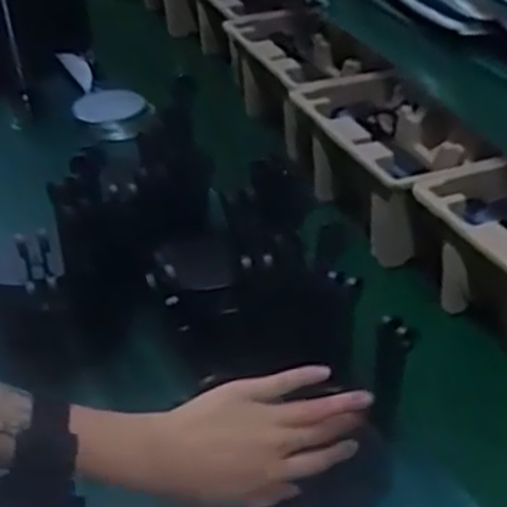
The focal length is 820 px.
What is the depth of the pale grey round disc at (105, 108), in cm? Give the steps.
Opposite edges: (72, 110), (146, 101)
Actual size ≈ 9.4 cm
Size in pixels = √((146 − 72)² + (110 − 101)²) = 75 px
Depth = focal length × actual size / size in pixels = 820 × 9.4 / 75 = 102.8 cm
